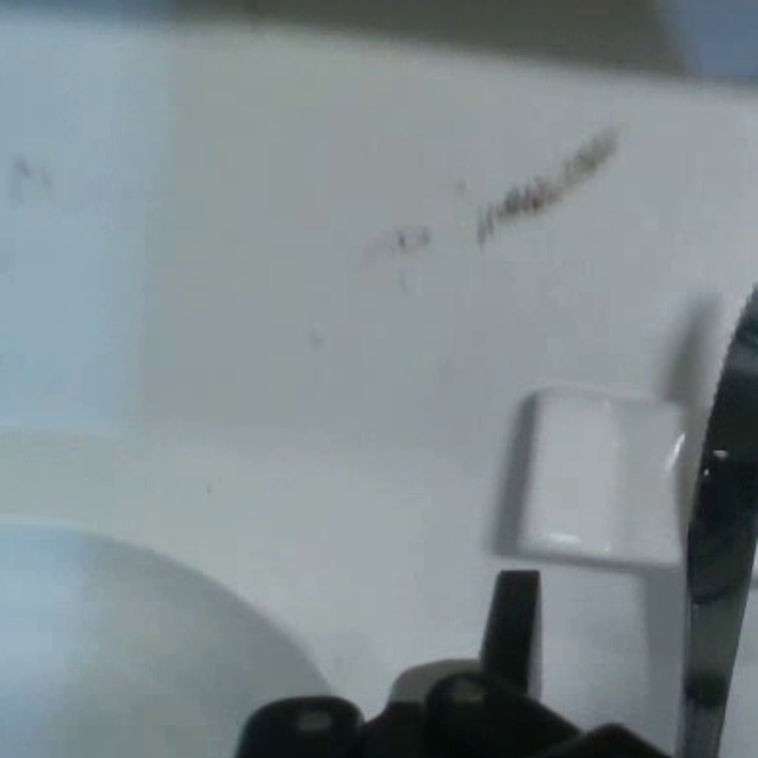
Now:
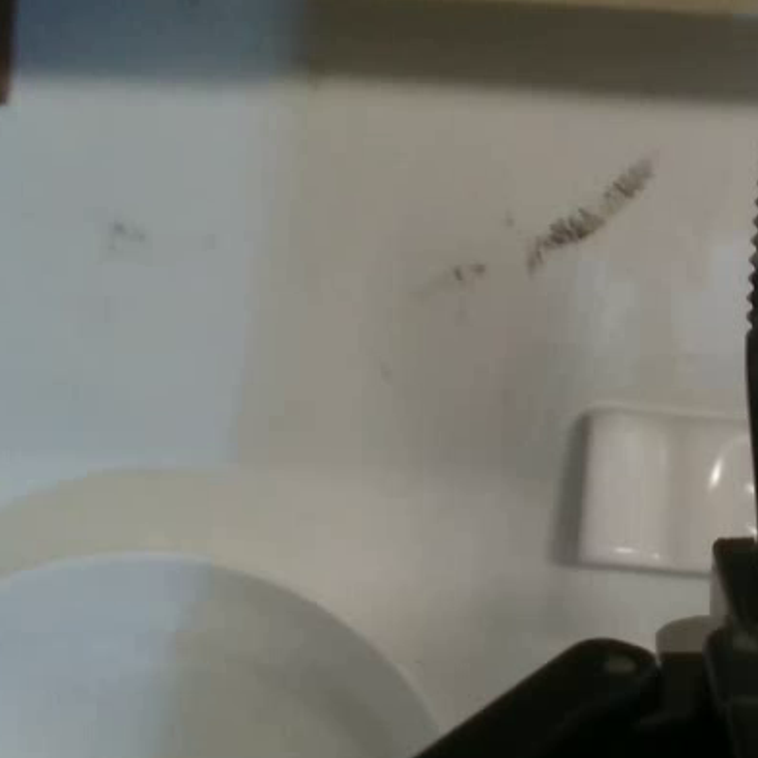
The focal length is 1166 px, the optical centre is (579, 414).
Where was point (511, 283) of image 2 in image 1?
[460, 252]
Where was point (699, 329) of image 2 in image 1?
[657, 313]
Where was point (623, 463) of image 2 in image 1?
[573, 447]
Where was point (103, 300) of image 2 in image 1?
[6, 244]
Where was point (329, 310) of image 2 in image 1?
[260, 269]
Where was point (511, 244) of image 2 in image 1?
[462, 211]
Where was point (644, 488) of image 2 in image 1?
[595, 475]
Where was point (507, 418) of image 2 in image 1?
[449, 396]
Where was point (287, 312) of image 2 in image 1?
[212, 268]
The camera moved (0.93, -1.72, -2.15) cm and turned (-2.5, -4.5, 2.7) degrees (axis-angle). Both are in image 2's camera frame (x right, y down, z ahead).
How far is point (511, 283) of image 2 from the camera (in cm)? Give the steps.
Match in image 1: (460, 252)
Lens distortion: small
With the camera's turn undone = (460, 252) rotated by (2.5, 4.5, -2.7) degrees = (543, 204)
Disparity in y = 204 - 283 = -79 px
Pixels from centre = 204 - 414 = -210 px
Depth = (focal length * move down - pixels from centre * move ahead) / disparity = (1166 * (-1.72) - (-210) * (-2.15)) / (-79) = (-2005.52 - 451.5) / (-79) = -2457.02 / (-79) = 31.1 cm
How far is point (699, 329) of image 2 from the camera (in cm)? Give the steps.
Match in image 1: (657, 313)
Lens distortion: small
With the camera's turn undone = (657, 313) rotated by (2.5, 4.5, -2.7) degrees = (744, 255)
Disparity in y = 255 - 329 = -74 px
Pixels from centre = 255 - 414 = -159 px
Depth = (focal length * move down - pixels from centre * move ahead) / disparity = (1166 * (-1.72) - (-159) * (-2.15)) / (-74) = (-2005.52 - 341.85) / (-74) = -2347.37 / (-74) = 31.7 cm
